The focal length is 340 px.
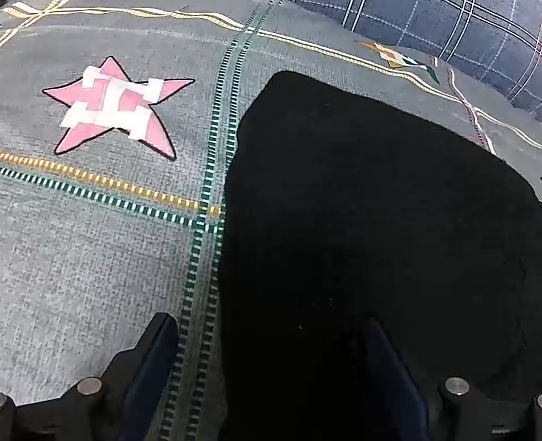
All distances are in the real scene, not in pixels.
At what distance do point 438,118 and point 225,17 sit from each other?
0.21 meters

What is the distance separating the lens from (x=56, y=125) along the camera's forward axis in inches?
6.41

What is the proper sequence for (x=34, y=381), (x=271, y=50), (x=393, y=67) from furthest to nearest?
(x=393, y=67) → (x=271, y=50) → (x=34, y=381)

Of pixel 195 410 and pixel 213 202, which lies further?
pixel 213 202

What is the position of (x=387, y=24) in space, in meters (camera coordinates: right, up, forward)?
(0.154, 0.259, 0.378)

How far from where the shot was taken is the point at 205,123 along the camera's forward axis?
0.19 metres

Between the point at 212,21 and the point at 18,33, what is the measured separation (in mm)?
187

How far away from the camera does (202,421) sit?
0.379 ft

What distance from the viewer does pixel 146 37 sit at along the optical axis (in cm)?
22.8

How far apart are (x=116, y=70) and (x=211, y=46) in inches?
3.04

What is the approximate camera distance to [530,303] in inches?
5.58

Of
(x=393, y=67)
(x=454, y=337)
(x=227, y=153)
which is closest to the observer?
(x=454, y=337)

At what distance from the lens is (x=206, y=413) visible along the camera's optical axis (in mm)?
118

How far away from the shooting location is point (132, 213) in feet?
0.49

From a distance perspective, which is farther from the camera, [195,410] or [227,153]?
[227,153]

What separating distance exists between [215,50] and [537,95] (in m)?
0.54

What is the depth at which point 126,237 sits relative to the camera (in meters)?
0.14

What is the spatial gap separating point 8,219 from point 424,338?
197 millimetres

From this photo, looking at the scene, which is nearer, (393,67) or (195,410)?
(195,410)

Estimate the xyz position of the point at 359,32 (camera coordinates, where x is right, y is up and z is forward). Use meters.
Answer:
(0.117, 0.248, 0.392)

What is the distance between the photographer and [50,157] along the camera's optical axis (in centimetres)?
15.1

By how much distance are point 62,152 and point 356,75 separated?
232 mm

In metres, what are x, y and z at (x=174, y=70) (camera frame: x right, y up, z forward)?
(-0.065, 0.102, 0.209)
